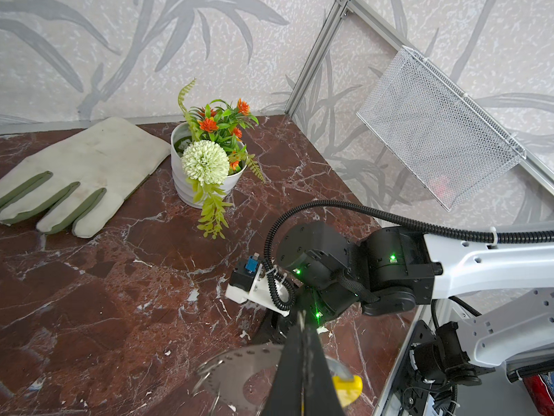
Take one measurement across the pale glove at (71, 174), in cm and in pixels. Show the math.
Physical size ~ 15.5 cm
Endpoints: (48, 146), (108, 219)
Size in the image = sqrt((108 - 48)**2 + (219 - 146)**2) = 94 px
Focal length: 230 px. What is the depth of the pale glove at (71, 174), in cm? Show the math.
Depth = focal length * physical size / size in the image = 230 * 15.5 / 94 = 37.9 cm
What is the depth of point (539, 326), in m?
0.311
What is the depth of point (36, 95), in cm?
40.2
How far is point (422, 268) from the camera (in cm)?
23.7
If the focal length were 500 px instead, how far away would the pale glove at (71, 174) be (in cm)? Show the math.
Depth = focal length * physical size / size in the image = 500 * 15.5 / 94 = 82.4 cm
